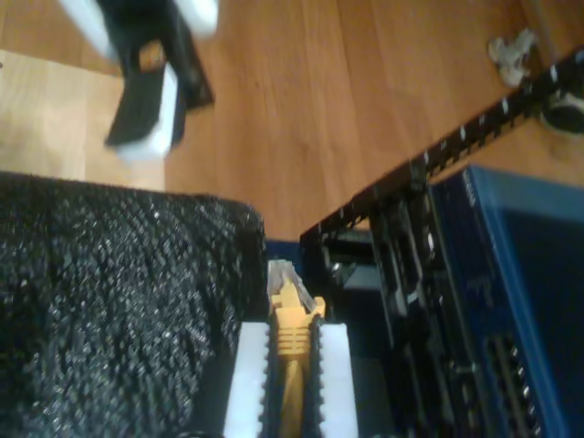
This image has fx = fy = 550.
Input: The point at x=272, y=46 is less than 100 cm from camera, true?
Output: no
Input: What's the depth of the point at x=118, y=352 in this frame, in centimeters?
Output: approx. 46.4 cm
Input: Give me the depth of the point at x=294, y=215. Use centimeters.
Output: approx. 177.2 cm
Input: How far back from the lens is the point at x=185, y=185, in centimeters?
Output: approx. 161.2 cm
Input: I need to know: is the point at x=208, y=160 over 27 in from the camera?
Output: yes
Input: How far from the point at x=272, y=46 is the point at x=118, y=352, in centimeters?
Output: approx. 171.4 cm
